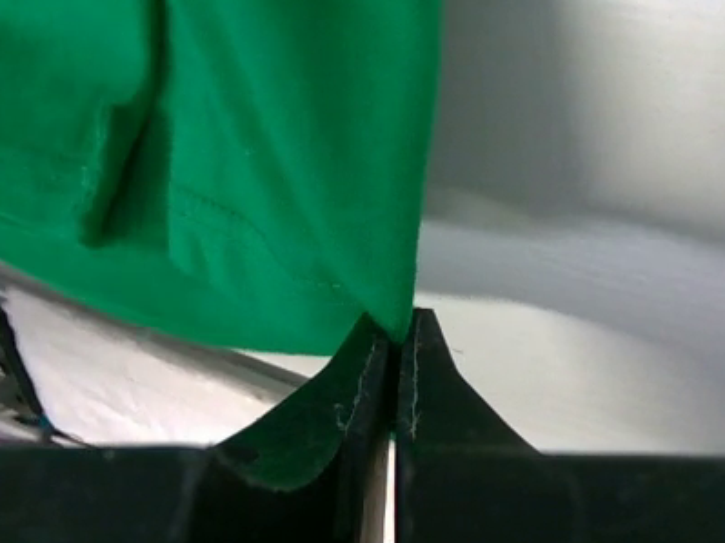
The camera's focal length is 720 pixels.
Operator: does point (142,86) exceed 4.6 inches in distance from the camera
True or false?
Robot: True.
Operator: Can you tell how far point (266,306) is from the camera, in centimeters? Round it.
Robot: 22 centimeters.
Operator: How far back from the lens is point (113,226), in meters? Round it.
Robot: 0.24 meters.
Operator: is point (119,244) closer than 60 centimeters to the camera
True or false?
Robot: True.
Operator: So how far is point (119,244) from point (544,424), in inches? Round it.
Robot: 6 inches.
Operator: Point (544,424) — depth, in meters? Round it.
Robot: 0.20 meters.
